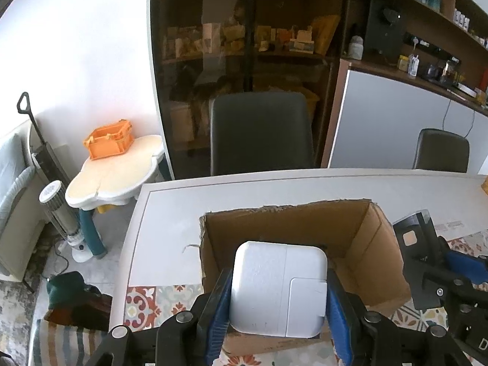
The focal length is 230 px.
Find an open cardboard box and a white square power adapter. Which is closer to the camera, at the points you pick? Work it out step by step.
Open cardboard box: at (358, 224), depth ~ 33.3 cm
White square power adapter: at (277, 287), depth ~ 9.7 cm
Depths: 9.7 < 33.3
Answer: white square power adapter
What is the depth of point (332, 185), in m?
0.563
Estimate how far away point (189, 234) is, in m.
0.429
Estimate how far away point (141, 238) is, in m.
0.410
